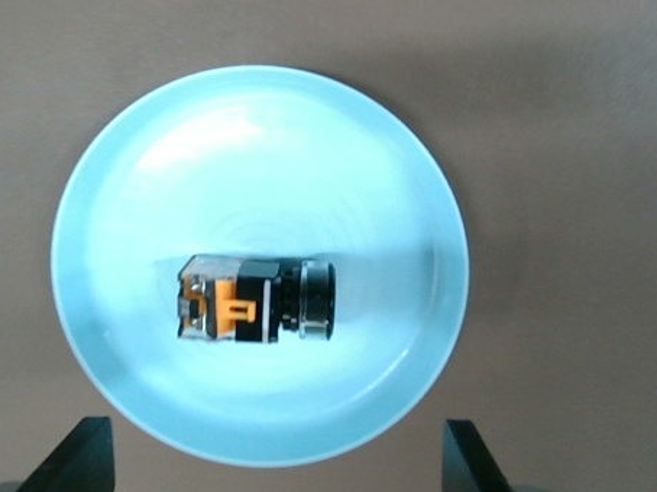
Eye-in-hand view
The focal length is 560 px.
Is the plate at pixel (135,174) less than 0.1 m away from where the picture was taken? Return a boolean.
false
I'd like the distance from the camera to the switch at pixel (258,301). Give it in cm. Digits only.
23.1
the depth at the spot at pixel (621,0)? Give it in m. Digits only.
0.239
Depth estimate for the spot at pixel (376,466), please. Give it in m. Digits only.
0.292
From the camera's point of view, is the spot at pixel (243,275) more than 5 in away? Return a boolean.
true
